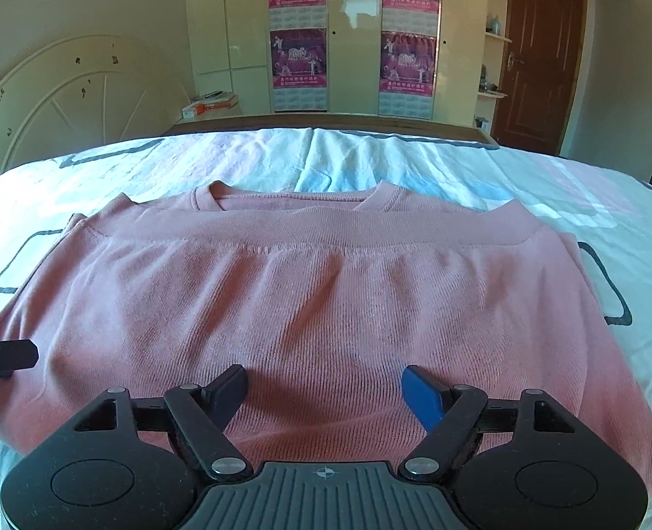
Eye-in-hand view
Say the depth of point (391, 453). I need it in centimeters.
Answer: about 11.3 centimetres
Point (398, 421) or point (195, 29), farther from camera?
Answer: point (195, 29)
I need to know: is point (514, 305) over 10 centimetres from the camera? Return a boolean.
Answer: true
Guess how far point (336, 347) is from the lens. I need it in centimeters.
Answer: about 16.4 centimetres
